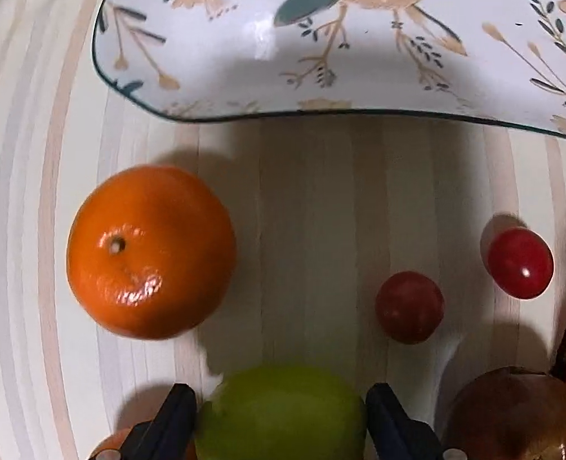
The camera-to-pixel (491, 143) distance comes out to 4 inches.
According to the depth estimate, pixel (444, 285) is 3 inches from the camera.
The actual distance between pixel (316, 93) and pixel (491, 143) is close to 2 inches.
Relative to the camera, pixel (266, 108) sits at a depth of 4 inches.
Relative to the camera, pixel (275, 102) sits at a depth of 4 inches.
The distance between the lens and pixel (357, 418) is 3 inches.
